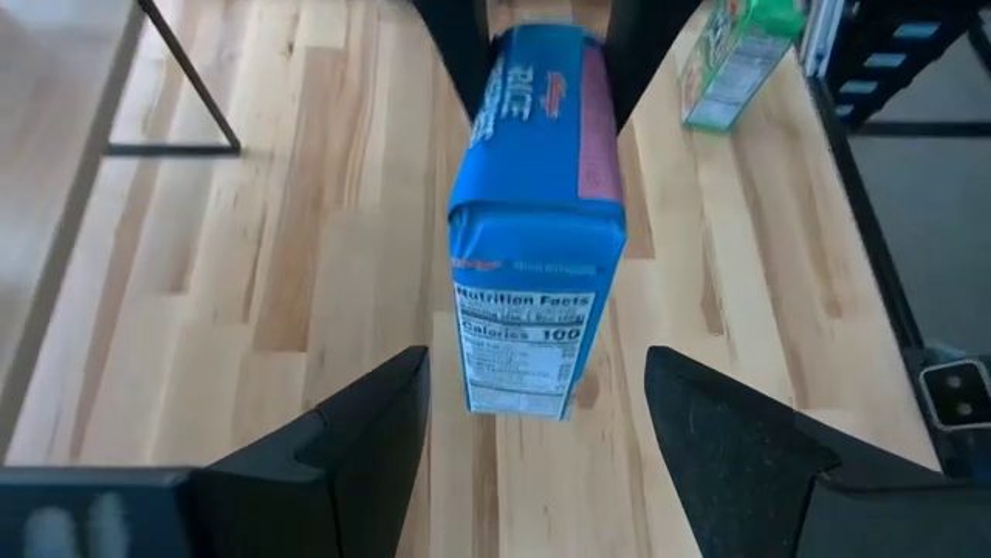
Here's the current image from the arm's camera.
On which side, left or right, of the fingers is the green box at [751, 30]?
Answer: right
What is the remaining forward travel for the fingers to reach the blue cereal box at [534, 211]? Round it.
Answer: approx. 0.01 meters
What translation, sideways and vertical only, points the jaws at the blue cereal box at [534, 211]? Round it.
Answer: 0.00 meters to the left, then 0.03 meters up
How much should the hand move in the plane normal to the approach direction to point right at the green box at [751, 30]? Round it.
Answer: 0.17 meters to the right, then 0.11 meters up
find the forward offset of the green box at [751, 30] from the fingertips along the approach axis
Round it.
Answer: approx. 0.31 meters
